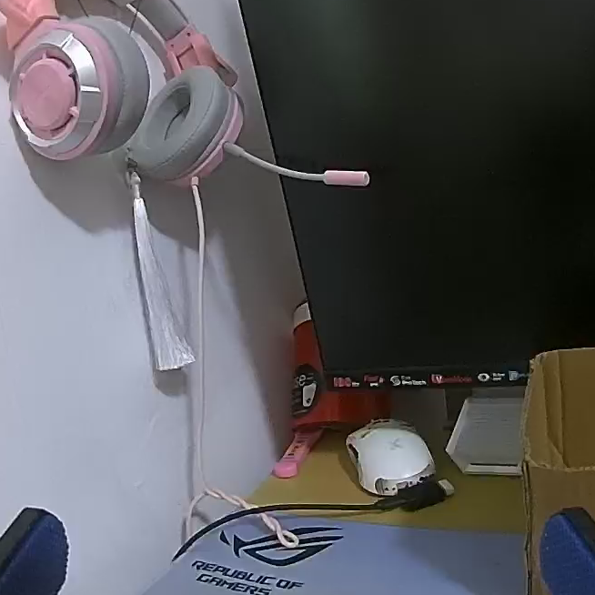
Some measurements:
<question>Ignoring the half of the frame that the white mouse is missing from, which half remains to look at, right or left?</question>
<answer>right</answer>
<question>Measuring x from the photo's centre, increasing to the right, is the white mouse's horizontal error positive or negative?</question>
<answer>positive</answer>
